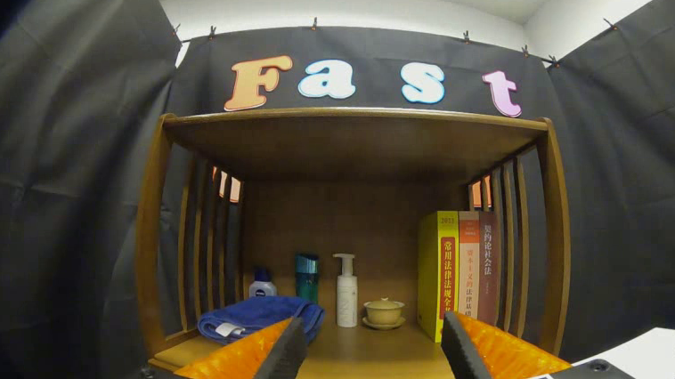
Q: Which would the camera see as farther away: the wooden cabinet located at (352,230) or the countertop located at (366,366)?
A: wooden cabinet
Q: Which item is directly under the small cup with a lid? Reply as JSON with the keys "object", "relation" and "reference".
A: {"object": "saucer", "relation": "under", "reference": "lidded cup"}
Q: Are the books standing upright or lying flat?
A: Standing upright
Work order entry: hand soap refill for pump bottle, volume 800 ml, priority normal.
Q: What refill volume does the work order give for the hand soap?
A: The work order gives a refill volume of 800 ml.
Q: Which object, the spot at pixel (529,82) or the white pump bottle located at (346,290), has more distance to the camera?
A: spot at pixel (529,82)
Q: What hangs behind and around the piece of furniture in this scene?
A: Dark sheets of fabric hang behind and around it.
